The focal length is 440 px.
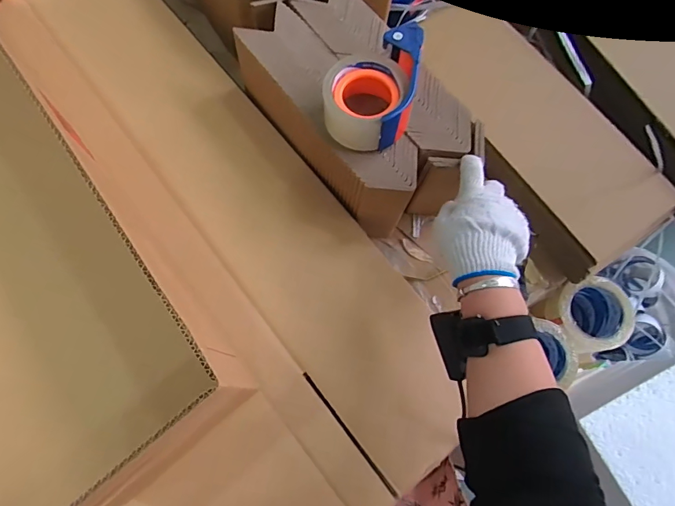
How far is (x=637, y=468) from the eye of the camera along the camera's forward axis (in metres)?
0.470

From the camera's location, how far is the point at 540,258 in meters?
0.670

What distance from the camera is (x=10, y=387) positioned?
0.531 m

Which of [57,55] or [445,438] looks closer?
[445,438]

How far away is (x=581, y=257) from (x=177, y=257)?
1.748 feet

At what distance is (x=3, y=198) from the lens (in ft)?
1.966

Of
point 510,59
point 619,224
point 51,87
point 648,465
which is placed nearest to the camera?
point 648,465

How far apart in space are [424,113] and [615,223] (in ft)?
0.985

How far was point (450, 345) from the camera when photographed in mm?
460

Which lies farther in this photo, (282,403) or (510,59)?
(510,59)

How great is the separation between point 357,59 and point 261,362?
370mm

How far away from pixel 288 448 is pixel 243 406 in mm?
70

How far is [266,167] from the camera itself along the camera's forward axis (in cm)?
64.7

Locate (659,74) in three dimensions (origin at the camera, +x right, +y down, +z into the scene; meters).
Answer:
(0.428, -0.238, 0.590)

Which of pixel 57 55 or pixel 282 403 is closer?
pixel 282 403

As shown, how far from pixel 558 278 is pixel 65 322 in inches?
26.77

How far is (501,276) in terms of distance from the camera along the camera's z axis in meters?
0.423

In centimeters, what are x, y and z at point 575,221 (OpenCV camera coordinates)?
(33.0, -4.4, 61.7)

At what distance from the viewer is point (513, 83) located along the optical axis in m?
0.731

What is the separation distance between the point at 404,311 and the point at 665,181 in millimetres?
407

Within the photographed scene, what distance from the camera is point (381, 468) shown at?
1.673 ft

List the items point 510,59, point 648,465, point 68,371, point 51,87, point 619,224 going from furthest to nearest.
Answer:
point 510,59 > point 51,87 > point 619,224 > point 68,371 > point 648,465

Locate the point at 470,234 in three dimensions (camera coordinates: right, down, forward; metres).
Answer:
(0.131, -0.018, 0.439)
